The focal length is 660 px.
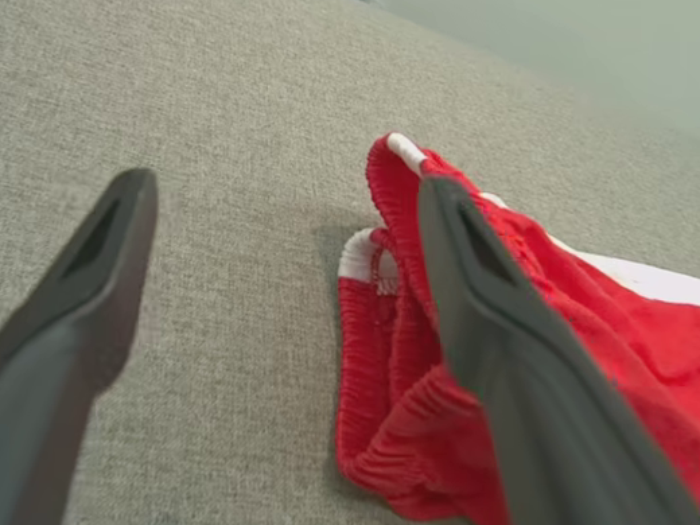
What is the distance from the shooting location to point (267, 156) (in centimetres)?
25.1

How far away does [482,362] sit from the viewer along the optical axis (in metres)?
0.090

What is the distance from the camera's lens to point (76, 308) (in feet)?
0.260

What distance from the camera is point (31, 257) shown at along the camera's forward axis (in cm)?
17.5

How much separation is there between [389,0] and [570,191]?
46.9 cm

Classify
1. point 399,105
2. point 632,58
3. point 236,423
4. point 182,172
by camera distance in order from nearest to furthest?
point 236,423 → point 182,172 → point 399,105 → point 632,58

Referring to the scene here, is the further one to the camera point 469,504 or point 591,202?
point 591,202

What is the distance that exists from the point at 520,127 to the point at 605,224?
2.83 inches

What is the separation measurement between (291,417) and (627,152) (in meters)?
0.335

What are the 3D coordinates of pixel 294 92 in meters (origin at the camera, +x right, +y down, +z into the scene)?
(-0.025, -0.077, 0.289)

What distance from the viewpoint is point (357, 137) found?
0.949ft

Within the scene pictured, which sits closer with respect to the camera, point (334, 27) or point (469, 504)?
point (469, 504)

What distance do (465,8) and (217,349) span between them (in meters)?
0.682

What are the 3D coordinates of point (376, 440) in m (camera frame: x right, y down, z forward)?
(0.006, 0.047, 0.187)

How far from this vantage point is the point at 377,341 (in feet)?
0.709

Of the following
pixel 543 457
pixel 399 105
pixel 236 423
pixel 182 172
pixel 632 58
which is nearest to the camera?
pixel 543 457

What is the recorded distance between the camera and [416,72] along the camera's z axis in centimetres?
36.7

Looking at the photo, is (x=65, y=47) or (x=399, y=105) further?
(x=399, y=105)

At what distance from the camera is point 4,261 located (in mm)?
170

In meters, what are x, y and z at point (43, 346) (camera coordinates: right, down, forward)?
(-0.035, 0.010, 0.074)

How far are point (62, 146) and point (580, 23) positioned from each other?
2.471ft

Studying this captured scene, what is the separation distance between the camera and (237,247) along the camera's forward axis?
0.216m

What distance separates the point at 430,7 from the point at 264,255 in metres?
0.627
